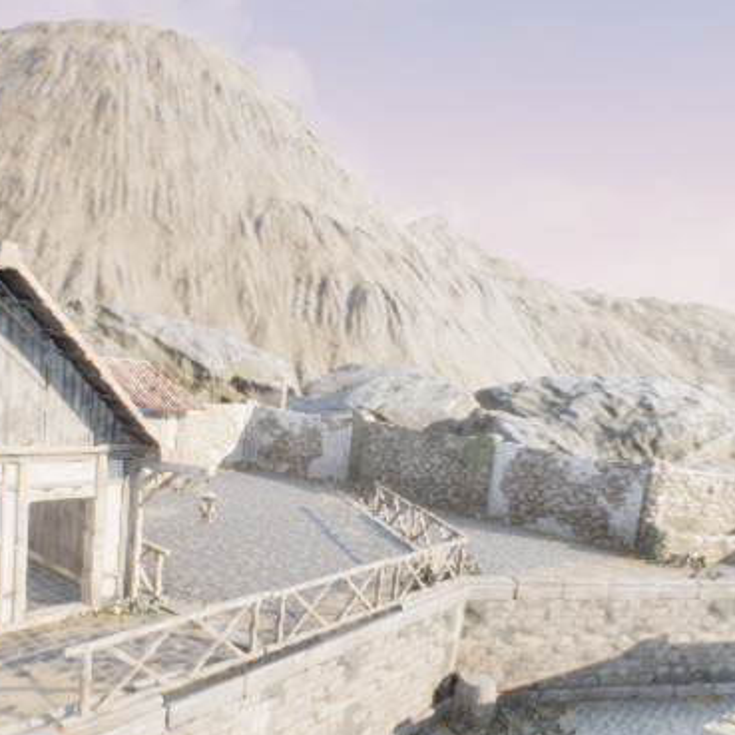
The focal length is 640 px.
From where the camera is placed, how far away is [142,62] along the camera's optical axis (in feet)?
275

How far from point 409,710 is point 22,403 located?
1041cm

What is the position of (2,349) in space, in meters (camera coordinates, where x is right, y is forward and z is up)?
(-5.54, 9.74, 0.21)

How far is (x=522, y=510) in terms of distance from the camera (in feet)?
77.3

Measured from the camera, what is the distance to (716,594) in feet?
58.5

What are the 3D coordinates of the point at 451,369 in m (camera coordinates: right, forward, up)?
(7.78, 60.37, -0.62)

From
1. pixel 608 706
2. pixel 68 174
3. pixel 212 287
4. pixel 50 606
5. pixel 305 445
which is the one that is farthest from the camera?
pixel 68 174

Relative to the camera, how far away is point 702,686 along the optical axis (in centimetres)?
1777

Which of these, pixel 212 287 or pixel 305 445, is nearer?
pixel 305 445

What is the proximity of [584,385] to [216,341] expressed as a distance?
1985cm

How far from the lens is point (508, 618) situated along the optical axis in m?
15.8

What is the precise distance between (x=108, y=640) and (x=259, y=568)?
24.2 feet

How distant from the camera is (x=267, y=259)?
64448 millimetres

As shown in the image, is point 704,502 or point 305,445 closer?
point 704,502

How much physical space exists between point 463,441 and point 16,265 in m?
19.0

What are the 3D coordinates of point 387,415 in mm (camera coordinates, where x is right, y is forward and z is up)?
(928, 29879, -2418)

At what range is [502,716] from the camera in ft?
49.3

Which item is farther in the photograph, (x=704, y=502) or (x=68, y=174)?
(x=68, y=174)

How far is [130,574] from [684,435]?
25.4 metres

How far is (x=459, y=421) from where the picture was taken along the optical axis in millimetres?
30254

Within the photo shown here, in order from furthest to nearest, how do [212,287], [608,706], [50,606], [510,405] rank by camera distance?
[212,287] → [510,405] → [608,706] → [50,606]

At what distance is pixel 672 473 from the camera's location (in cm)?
2143

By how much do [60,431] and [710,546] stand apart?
2029 cm
